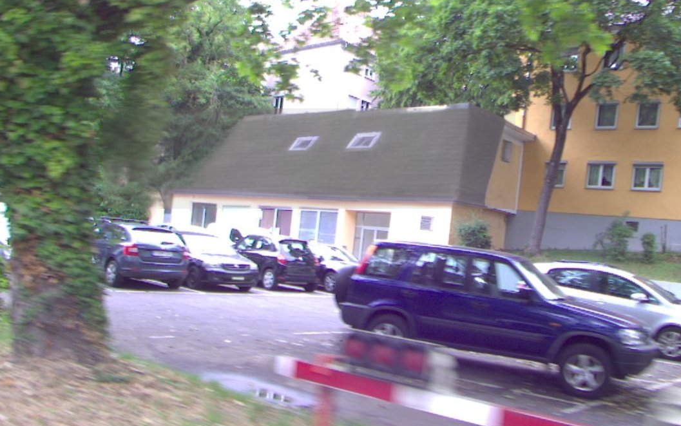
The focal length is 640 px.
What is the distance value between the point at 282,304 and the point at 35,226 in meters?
10.4

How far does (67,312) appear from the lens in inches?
192

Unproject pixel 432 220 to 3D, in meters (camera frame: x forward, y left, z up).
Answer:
(27.47, -4.04, -0.30)

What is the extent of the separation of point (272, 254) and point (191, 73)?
12878 millimetres

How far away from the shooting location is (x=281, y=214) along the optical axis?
37216 mm

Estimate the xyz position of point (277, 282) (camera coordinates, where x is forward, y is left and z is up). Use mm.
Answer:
(17908, 1736, -1894)

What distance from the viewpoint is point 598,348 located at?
25.2 ft

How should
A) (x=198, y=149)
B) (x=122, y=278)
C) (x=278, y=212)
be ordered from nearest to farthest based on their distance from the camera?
1. (x=122, y=278)
2. (x=278, y=212)
3. (x=198, y=149)

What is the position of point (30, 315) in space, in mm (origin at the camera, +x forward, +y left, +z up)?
(4859, 2270, -738)

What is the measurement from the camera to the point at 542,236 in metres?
26.8

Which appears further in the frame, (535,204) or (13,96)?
(535,204)

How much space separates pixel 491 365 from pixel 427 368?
1.31 meters

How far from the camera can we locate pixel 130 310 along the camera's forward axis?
11.6 m

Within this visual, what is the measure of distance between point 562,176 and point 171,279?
21.6 meters

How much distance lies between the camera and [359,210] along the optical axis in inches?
1285

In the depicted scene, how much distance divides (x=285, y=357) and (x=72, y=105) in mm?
4599

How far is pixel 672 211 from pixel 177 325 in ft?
79.2

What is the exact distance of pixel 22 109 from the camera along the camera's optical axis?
4718 millimetres

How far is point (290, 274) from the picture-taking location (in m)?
18.1

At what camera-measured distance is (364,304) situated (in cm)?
883

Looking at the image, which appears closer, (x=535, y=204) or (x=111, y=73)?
(x=111, y=73)

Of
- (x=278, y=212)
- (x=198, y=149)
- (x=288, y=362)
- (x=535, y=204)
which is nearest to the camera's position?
(x=288, y=362)

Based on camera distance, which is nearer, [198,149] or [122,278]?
[122,278]
